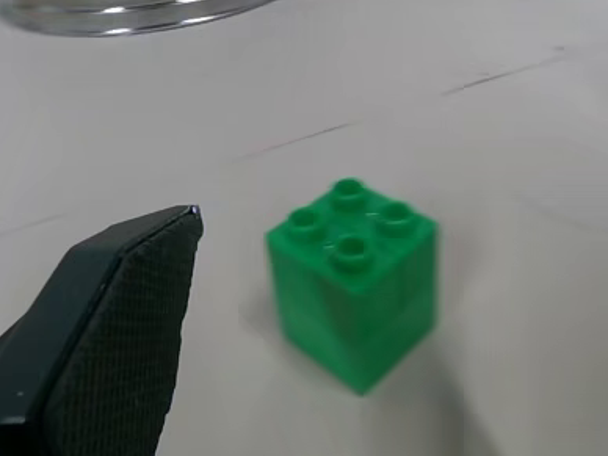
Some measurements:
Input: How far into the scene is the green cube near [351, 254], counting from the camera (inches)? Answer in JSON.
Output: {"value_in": 5.6}
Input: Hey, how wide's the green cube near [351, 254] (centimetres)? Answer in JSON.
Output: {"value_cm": 4.7}
